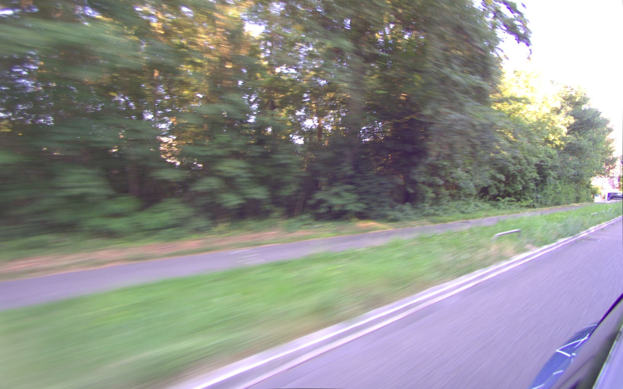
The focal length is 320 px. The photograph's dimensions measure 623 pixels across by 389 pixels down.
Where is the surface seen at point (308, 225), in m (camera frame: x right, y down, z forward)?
(0.04, 1.15, 11.17)

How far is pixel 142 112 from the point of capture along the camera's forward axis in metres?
9.61

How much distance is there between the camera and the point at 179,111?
8.40 m

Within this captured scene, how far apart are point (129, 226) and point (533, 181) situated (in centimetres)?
2805

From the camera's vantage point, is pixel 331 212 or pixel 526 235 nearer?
pixel 526 235

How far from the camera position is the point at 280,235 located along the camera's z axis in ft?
30.9

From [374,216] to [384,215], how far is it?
1029 mm

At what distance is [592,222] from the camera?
44.4 feet

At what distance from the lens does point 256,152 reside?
9.34 metres

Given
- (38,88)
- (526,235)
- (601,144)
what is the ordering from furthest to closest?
(601,144)
(526,235)
(38,88)

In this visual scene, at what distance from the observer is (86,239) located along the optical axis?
765 cm

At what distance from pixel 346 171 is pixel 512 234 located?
5.92 m

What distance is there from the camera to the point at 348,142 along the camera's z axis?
12.6 meters

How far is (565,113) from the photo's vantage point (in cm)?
2809

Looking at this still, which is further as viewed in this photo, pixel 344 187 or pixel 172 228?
pixel 344 187

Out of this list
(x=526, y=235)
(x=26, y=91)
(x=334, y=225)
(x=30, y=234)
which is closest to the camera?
(x=26, y=91)

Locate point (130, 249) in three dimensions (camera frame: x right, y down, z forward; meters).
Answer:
(-3.85, 1.23, 7.02)

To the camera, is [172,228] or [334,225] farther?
[334,225]

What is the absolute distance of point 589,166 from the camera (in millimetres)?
34578

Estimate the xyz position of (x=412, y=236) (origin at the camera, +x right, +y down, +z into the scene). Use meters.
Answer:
(3.00, 1.26, 9.19)

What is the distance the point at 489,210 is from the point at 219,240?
1725cm

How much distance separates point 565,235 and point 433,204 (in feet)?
27.6

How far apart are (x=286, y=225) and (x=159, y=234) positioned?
3857 mm
